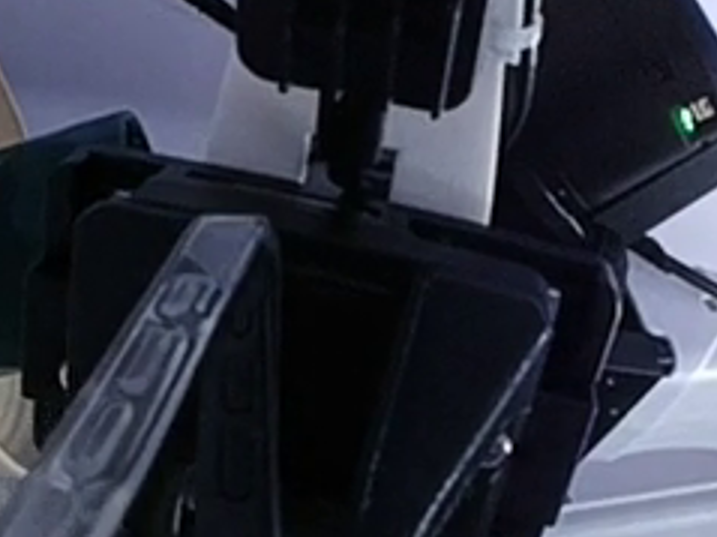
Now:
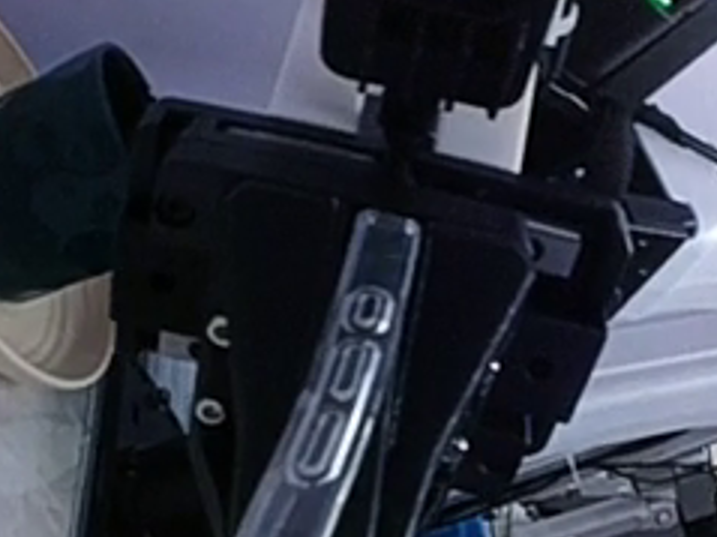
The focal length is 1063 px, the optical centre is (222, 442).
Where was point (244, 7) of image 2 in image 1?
hidden
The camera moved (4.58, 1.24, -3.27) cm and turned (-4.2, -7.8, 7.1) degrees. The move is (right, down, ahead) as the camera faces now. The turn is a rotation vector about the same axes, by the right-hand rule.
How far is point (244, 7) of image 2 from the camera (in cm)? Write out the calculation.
Same point in image 1: hidden, so can't triangulate
Estimated depth ≈ 55.4 cm
